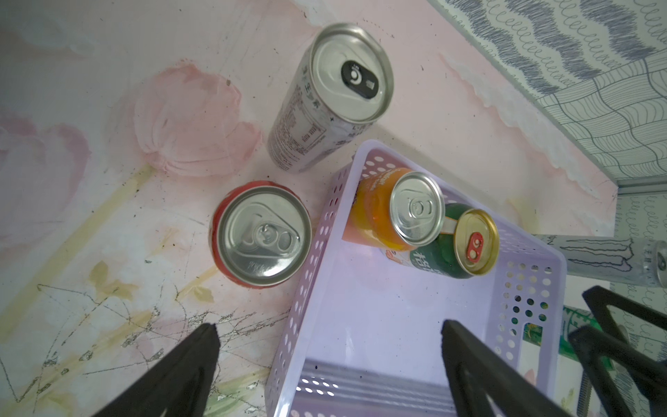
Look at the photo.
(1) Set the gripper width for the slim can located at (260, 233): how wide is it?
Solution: Around 5.9 cm, I'd say.
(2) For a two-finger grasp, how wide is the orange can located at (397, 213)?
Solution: Just about 7.3 cm.
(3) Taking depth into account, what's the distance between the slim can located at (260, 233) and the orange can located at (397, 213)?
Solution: That's roughly 9.9 cm.
